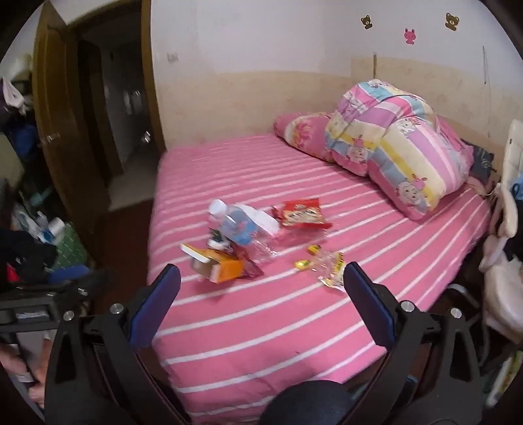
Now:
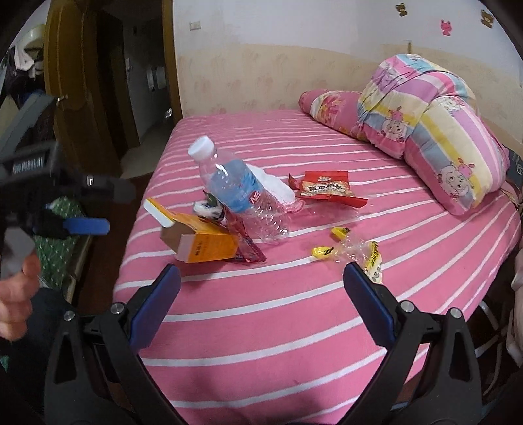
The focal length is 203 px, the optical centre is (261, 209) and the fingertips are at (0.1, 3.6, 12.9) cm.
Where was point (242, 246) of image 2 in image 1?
[247, 267]
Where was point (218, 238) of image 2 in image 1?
[233, 264]
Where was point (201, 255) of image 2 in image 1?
[223, 277]
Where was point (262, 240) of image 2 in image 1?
[259, 260]
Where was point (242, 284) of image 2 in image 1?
[250, 292]
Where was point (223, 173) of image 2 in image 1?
[230, 220]
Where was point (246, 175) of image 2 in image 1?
[247, 222]
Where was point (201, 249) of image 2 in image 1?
[223, 273]
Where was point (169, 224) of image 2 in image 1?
[205, 260]
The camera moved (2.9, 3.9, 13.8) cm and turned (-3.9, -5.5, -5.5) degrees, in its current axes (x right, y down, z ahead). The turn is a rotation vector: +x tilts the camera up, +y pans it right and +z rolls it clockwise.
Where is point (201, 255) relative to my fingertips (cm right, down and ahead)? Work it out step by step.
Match in image 1: (223, 277)
Lens distortion: small
Without the rotation = (223, 277) rotated by (3.9, 5.5, 5.5) degrees = (238, 258)
Disparity in x = 238 - 201 = 37 px
Pixels from centre = 238 - 261 = -23 px
Depth = (focal length * move right - pixels from centre * move ahead) / disparity = (203 * 2.9 - (-23) * 13.8) / 37 = (588.7 - (-317.4)) / 37 = 906.1 / 37 = 24.5 cm
Right of the camera: about -7.7 cm
Down from the camera: about 5.9 cm
Offset = (right, down, depth) - fingertips = (-7.7, 5.9, 24.5) - (0.1, 3.6, 12.9) = (-7.8, 2.3, 11.6) cm
Would closing now pinch that exact spot? no
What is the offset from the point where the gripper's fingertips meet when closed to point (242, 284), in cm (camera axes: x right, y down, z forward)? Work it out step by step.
Match in image 1: (250, 292)
Lens distortion: small
Without the rotation = (250, 292) rotated by (3.9, 5.5, 5.5) degrees = (262, 276)
Disparity in x = 262 - 242 = 20 px
Pixels from centre = 262 - 261 = 1 px
Depth = (focal length * move right - pixels from centre * move ahead) / disparity = (203 * 2.9 - 1 * 13.8) / 20 = (588.7 - 13.8) / 20 = 574.9 / 20 = 28.7 cm
Right of the camera: about -2.9 cm
Down from the camera: about 11.2 cm
Offset = (right, down, depth) - fingertips = (-2.9, 11.2, 28.7) - (0.1, 3.6, 12.9) = (-3.0, 7.6, 15.8) cm
Would closing now pinch that exact spot? no
